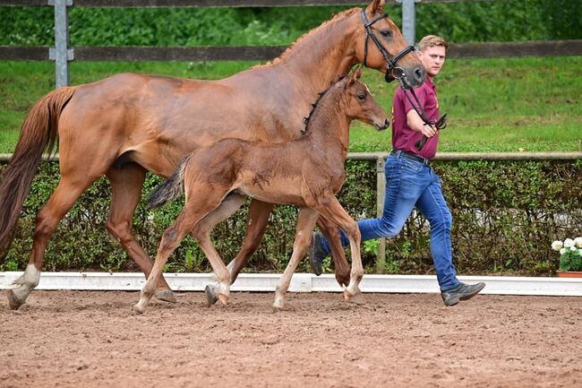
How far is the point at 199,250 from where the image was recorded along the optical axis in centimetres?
1845

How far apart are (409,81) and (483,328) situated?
2294mm

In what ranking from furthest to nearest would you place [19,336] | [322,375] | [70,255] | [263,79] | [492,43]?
[492,43] > [70,255] > [263,79] > [19,336] > [322,375]

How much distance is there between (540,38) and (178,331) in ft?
63.5

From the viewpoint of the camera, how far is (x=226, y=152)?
48.4 ft

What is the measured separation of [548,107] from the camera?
2764 cm

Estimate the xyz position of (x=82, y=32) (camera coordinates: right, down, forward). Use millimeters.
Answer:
(-3043, -2356, 31984)

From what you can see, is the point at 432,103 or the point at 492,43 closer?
the point at 432,103

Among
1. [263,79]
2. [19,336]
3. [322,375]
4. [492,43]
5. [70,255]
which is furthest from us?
[492,43]

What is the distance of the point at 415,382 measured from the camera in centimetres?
1093

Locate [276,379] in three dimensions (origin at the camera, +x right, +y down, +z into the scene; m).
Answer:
(-0.07, 0.93, 11.02)

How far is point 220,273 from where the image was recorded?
15.4 m

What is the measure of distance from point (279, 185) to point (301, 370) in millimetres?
3696

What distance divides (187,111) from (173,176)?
0.70 m

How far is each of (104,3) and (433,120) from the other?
26.2 ft

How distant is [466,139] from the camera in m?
24.2

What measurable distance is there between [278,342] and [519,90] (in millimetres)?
16850

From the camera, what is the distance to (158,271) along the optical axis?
1502 centimetres

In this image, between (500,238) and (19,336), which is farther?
(500,238)

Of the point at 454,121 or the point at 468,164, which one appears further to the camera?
the point at 454,121

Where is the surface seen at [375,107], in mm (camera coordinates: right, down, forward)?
(586, -602, 15156)

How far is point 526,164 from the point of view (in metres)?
17.9

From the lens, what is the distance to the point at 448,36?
32.5 meters
